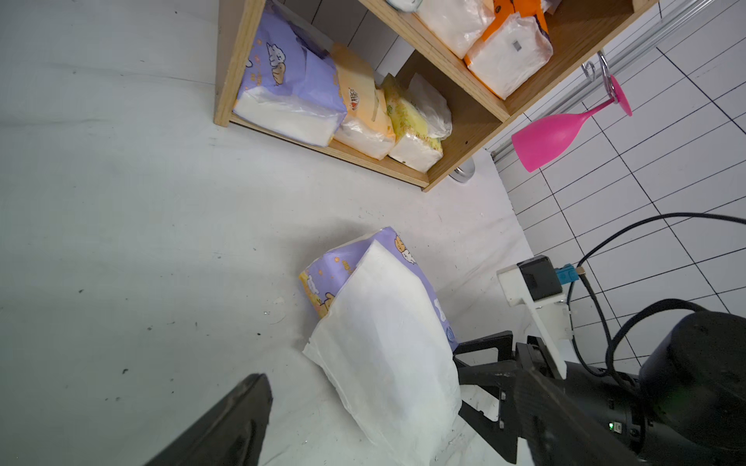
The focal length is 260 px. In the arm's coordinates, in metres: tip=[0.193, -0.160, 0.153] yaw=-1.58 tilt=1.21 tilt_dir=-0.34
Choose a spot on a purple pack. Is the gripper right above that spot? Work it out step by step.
Purple pack: pixel (325, 275)
Where the gripper would land: (252, 406)
Error right in the picture ~ 0.016 m
Error up in the picture ~ 0.079 m
Picture right, in the arm's axes = (cos(yaw), sin(yaw)) = (cos(-1.58), sin(-1.58)) = (-0.009, -1.000)
Picture up, in the arm's axes = (-sin(yaw), cos(yaw)) = (1.000, -0.009)
Move = error right * picture right + error up * picture up = 0.016 * (-0.009, -1.000) + 0.079 * (1.000, -0.009) = (0.079, -0.017) m
Goal = tip + move = (0.193, -0.160) + (0.079, -0.017) = (0.272, -0.177) m
Length of the move = sqrt(0.079**2 + (-0.017)**2) = 0.081 m
Lined up (within 0.02 m)? 0.081 >= 0.02, so no
